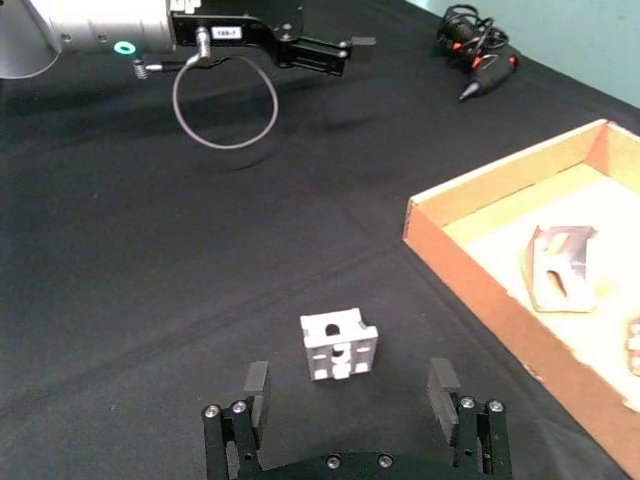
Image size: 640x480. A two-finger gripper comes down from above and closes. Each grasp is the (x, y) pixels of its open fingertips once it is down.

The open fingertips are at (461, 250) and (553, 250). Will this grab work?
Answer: No

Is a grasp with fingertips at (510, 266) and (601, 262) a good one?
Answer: Yes

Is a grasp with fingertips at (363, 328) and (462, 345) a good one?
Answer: No

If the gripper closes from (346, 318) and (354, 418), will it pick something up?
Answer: Yes

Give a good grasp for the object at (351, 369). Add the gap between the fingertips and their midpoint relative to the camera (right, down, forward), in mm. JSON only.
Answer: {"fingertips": [[277, 366], [402, 365]], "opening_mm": 67, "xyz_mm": [11, 67, 211]}

